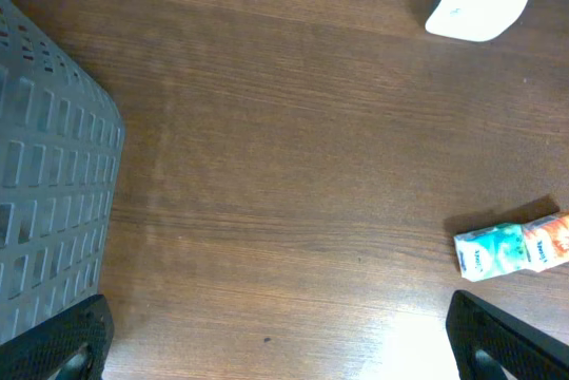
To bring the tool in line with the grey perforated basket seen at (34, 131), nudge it left.
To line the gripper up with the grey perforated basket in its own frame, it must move 1.2 cm up.
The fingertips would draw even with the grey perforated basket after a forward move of 13.7 cm.
